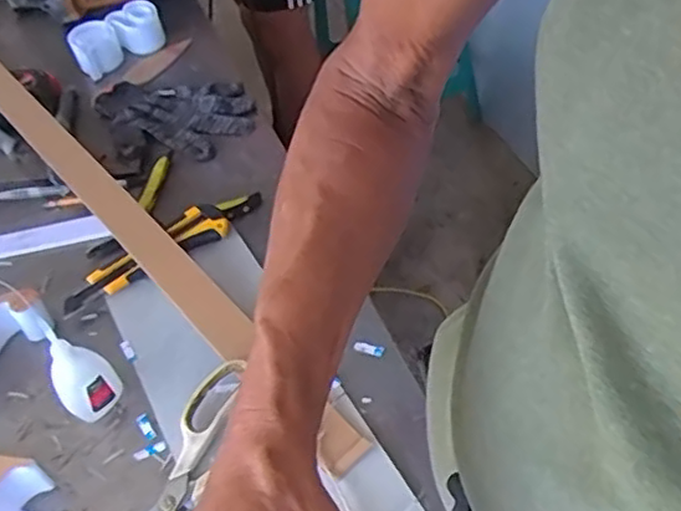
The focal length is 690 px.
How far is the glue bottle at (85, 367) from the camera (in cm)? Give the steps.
Edge pixels: (41, 322), (119, 400)
Real size ≈ 8.8 cm
Size in the image = √((119 - 41)² + (400 - 322)²) = 110 px
Distance = focal length · real size / size in the image = 690 · 8.8 / 110 = 55.2 cm
